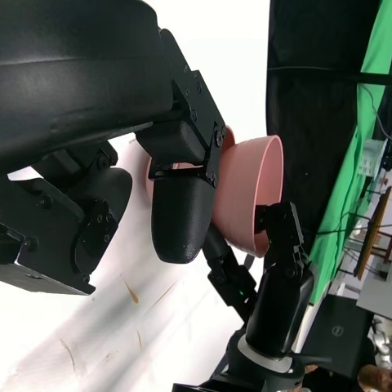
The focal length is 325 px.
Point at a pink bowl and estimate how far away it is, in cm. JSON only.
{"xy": [252, 192], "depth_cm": 26.6}
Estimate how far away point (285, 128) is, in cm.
96.8
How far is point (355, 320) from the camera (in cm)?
147.5
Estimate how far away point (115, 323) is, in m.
0.379
